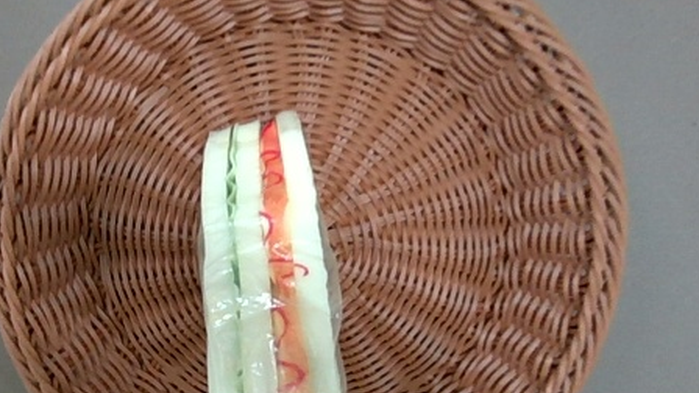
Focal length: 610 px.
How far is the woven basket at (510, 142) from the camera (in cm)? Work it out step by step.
Actual size ~ 29.0 cm
Opposite edges: (8, 349), (598, 102)
Apparent size = sqrt((598 - 8)**2 + (349 - 102)**2) = 640 px
Distance from the camera = focal length * actual size / apparent size = 610 * 29.0 / 640 = 27.6 cm
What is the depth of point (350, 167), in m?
0.304
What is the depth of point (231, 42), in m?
0.300
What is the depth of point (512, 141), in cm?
29.3
